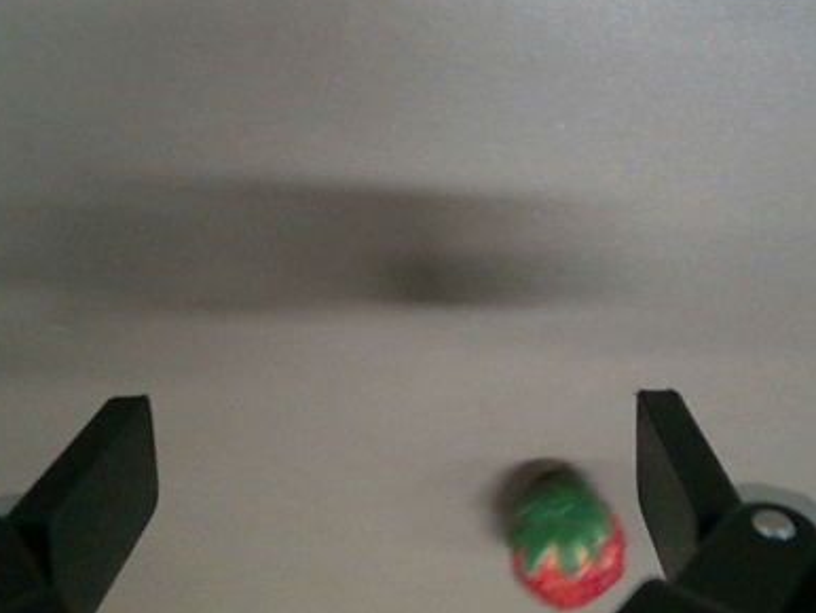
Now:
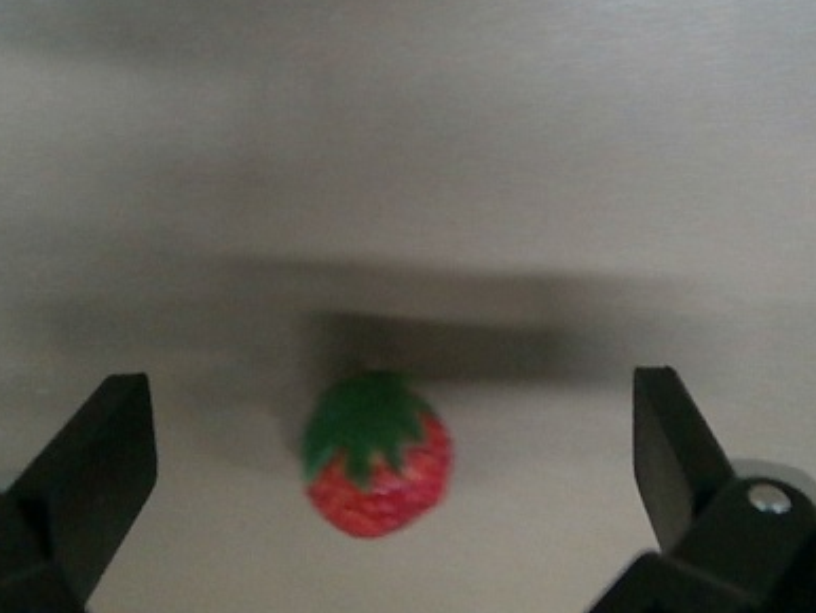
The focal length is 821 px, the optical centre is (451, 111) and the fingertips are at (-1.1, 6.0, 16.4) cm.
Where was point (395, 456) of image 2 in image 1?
[594, 551]
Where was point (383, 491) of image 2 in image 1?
[584, 578]
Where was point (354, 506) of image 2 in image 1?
[562, 590]
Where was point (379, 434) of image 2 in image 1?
[583, 534]
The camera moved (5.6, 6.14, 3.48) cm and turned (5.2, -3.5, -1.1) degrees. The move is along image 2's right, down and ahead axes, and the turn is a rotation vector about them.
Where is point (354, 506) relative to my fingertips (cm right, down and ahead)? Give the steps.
In image 1: (562, 590)
Lens distortion: small
With the camera's turn undone = (562, 590) rotated by (-5.2, 3.5, 1.1) degrees = (611, 704)
Shift in x = 611 − 354 = 257 px
Pixels from centre = 611 − 451 = 160 px
Depth = (focal length × move right − pixels from centre × move ahead) / shift = (821 × 5.6 − 160 × 3.48) / 257 = (4597.6 − 556.8) / 257 = 4040.8 / 257 = 15.7 cm
Right of the camera = (x − centre x) × depth / focal length = (354 − 451) × 15.7 / 821 = -1.9 cm
Down from the camera = (y − centre y) × depth / focal length = (506 − 111) × 15.7 / 821 = 7.6 cm
From the fingertips = (right, down, depth) − fingertips = (-1.9, 7.6, 15.7) − (-1.1, 6.0, 16.4) = (-0.8, 1.6, -0.7) cm
Would the fingertips close on that exact spot? maybe
